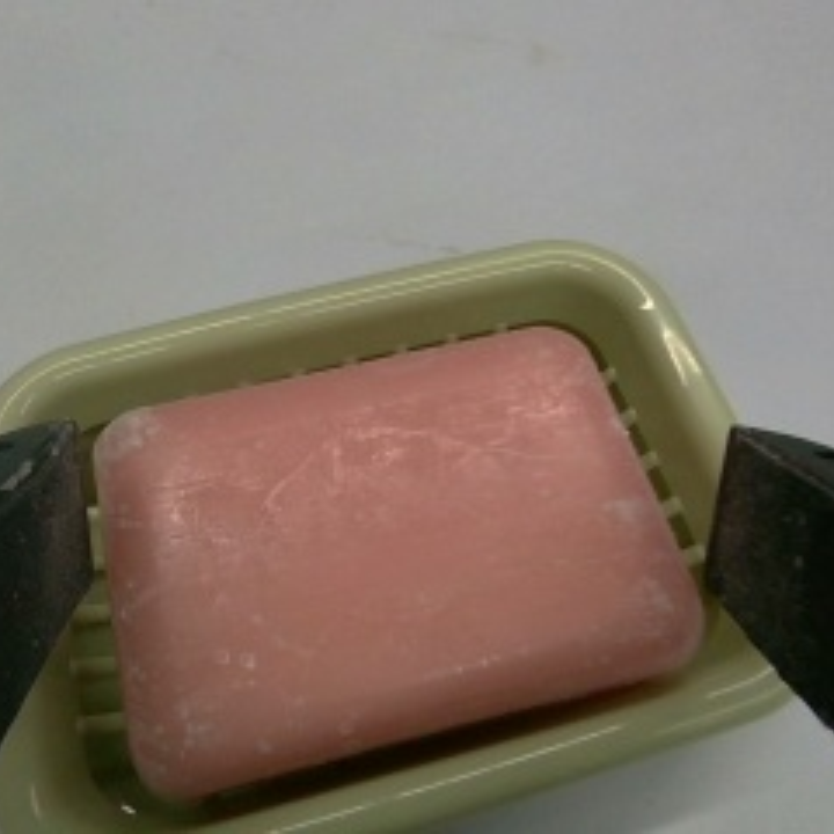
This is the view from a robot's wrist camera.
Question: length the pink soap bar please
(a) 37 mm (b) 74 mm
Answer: (b) 74 mm

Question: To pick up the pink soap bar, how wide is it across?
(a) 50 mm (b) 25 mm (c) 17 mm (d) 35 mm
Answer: (a) 50 mm

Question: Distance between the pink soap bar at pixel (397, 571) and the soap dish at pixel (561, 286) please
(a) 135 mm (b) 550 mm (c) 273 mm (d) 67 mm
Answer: (d) 67 mm

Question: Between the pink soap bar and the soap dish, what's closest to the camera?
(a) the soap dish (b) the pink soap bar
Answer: (b) the pink soap bar

